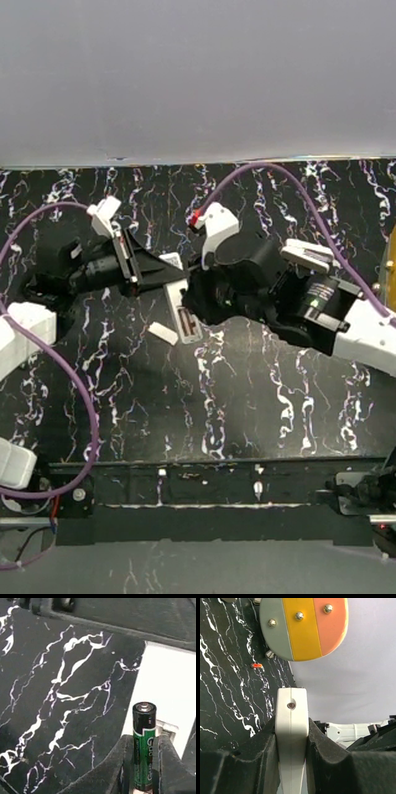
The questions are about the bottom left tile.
- depth from camera for the battery at (144, 741)
(in inches) Roughly is fine.
- I'd estimate 5 inches.
- depth from camera for the spot at (63, 606)
(in inches) Roughly is fine.
- I'd estimate 6 inches.
- depth from camera for the spot at (176, 679)
(in inches) Roughly is fine.
- I'd estimate 7 inches.
- depth from camera for the spot at (117, 692)
(in inches) Roughly is fine.
- I'd estimate 16 inches.
- depth from camera for the spot at (35, 730)
(in inches) Roughly is fine.
- I'd estimate 17 inches.
- depth from camera for the spot at (171, 675)
(in inches) Roughly is fine.
- I'd estimate 7 inches.
- Depth estimate for the spot at (76, 634), please. (in inches) Roughly is fine.
- Close to 17 inches.
